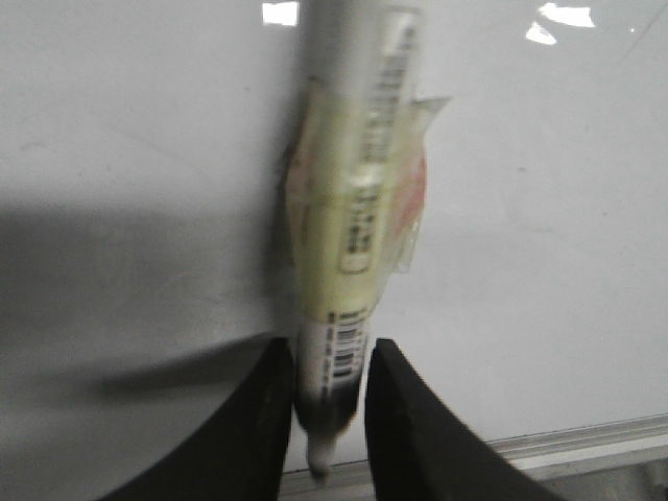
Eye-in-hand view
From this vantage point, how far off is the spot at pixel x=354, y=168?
8.6 centimetres
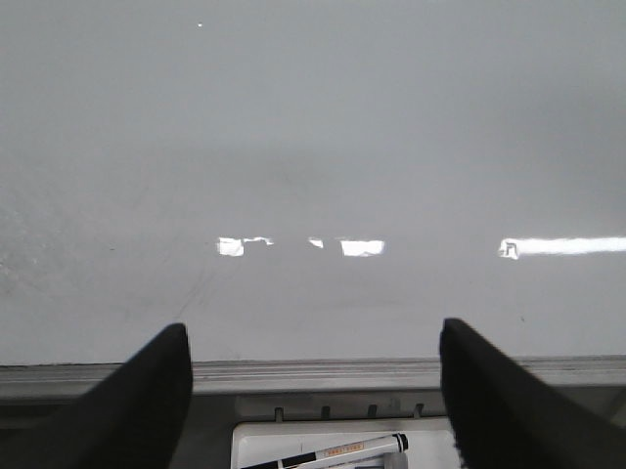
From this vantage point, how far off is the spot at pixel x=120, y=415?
8.0 centimetres
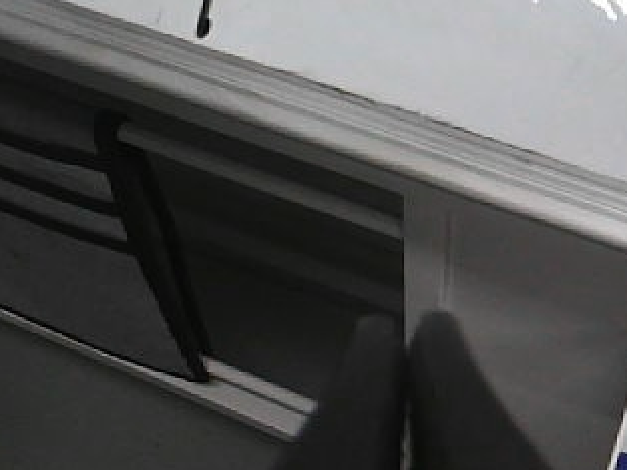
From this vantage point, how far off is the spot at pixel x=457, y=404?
9.5 centimetres
